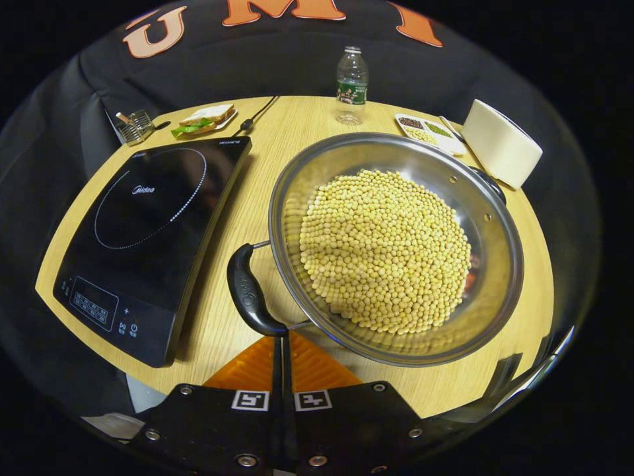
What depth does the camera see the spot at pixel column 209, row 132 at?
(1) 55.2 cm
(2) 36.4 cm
2
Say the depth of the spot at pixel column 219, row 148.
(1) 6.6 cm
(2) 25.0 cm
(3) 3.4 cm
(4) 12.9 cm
2
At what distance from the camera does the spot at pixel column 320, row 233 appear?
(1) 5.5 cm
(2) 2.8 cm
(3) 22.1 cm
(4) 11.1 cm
3
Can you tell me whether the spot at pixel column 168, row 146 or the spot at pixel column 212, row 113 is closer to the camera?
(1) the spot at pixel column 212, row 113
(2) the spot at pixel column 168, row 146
2
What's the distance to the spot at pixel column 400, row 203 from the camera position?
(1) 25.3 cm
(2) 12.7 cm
1
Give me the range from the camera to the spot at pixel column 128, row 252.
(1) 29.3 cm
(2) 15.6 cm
2
